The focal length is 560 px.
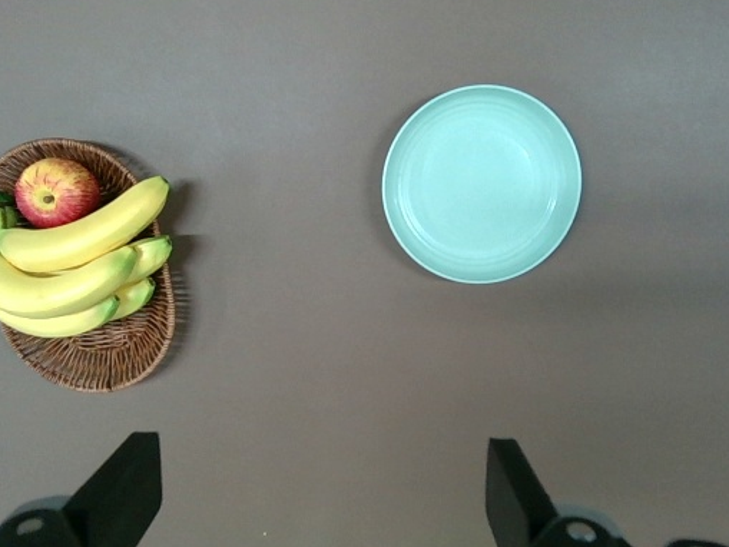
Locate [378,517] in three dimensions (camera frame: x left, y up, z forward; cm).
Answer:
(-1.7, -29.4, 67.5)

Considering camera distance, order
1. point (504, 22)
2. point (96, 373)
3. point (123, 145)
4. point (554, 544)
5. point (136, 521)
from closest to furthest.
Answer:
point (554, 544) < point (136, 521) < point (504, 22) < point (123, 145) < point (96, 373)

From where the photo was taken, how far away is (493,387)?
2.064 ft

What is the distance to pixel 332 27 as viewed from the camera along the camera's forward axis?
0.553m

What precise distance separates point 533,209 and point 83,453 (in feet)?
1.973

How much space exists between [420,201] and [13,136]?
0.447m

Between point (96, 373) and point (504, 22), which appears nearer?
point (504, 22)

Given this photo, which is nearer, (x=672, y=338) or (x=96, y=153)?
(x=96, y=153)

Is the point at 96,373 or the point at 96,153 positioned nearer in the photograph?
the point at 96,153

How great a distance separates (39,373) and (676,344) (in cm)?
70.6

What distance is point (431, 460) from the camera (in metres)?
0.654

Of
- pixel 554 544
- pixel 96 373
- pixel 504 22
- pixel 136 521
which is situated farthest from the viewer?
pixel 96 373

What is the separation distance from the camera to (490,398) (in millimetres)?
633

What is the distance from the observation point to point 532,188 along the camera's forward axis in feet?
1.874

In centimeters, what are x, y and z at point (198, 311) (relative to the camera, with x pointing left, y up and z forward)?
(18.8, -4.3, 62.8)

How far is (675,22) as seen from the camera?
535 mm

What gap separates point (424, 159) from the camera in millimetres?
571

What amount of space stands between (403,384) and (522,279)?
177 mm

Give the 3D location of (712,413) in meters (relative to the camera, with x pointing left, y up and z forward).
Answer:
(-0.389, -0.156, 0.622)

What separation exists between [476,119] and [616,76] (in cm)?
14.5

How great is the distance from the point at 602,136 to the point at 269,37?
354 millimetres

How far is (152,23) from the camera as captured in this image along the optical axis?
560mm

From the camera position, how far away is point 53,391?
660 millimetres
